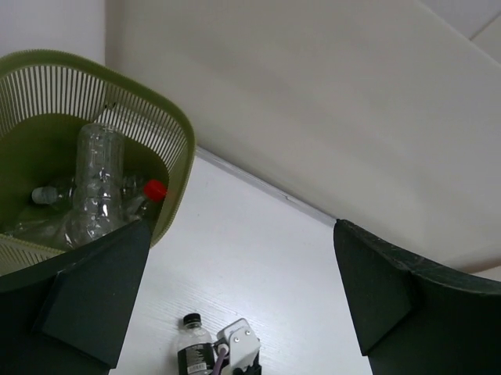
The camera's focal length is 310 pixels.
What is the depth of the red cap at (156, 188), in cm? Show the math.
True size ≈ 2.9 cm
Opposite edges: (148, 197), (162, 183)
Apparent size = √((162 − 148)² + (197 − 183)²) = 20 px
Distance = focal length × true size ÷ apparent size = 310 × 2.9 ÷ 20 = 45.0 cm
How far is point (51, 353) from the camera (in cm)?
7.8
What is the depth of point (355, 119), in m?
0.68
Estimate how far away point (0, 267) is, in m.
0.33
